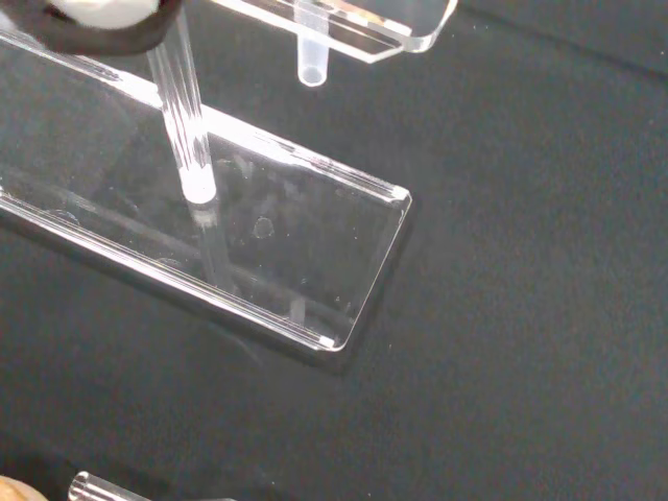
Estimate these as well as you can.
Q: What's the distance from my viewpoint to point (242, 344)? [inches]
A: It's about 12 in away.
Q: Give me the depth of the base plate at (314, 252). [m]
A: The base plate at (314, 252) sits about 0.32 m away.
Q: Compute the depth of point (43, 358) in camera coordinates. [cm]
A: Roughly 28 cm from the viewpoint.
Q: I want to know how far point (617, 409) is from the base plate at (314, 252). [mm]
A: I'd say 158 mm.
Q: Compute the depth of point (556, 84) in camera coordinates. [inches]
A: Around 15 in.
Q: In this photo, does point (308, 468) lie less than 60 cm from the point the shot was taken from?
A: yep
